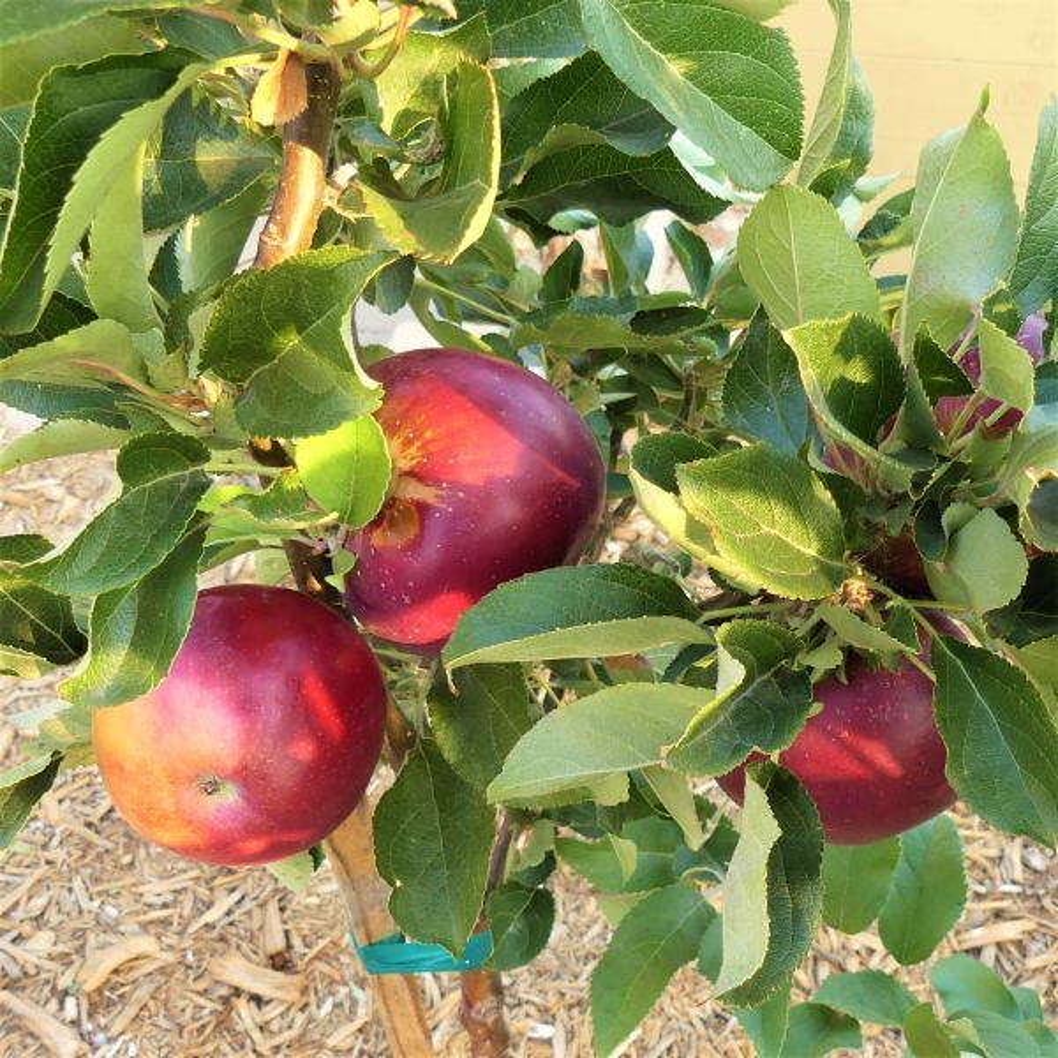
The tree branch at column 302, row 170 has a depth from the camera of 518 mm.
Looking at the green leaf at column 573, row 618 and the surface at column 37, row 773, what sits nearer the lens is the green leaf at column 573, row 618.
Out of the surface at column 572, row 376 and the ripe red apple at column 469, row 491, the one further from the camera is the surface at column 572, row 376.
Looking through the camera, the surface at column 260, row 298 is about 490 mm away.
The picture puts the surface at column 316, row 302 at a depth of 490 mm.
